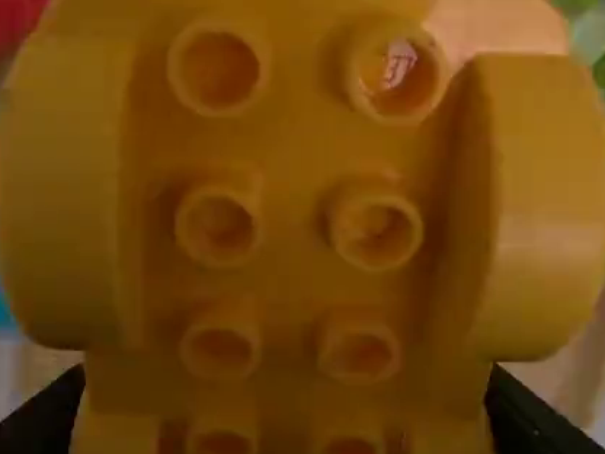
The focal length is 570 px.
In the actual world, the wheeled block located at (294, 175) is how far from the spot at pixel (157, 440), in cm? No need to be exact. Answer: About 4 cm.
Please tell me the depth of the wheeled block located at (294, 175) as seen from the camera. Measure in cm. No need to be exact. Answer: About 6 cm.
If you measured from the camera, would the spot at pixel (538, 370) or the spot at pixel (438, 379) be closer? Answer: The spot at pixel (438, 379).
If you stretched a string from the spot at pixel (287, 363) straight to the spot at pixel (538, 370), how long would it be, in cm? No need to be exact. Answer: About 18 cm.
